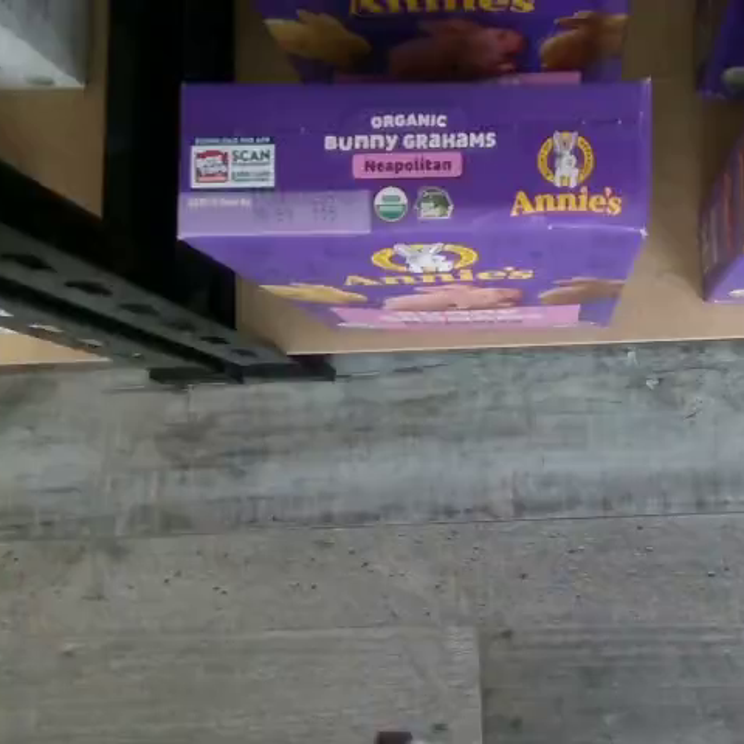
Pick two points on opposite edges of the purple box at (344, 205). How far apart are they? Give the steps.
True size ≈ 13.5 cm
Endpoints: (180, 207), (646, 204)
Size in the image = √((646 - 180)² + (207 - 204)²) = 466 px
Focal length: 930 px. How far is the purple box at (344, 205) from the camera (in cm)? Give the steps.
Depth = focal length × true size / size in the image = 930 × 13.5 / 466 = 26.9 cm
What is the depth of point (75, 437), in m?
0.557
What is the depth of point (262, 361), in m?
0.484
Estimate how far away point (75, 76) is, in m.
0.486
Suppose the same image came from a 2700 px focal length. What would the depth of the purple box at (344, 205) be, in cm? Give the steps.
Depth = focal length × true size / size in the image = 2700 × 13.5 / 466 = 78.2 cm
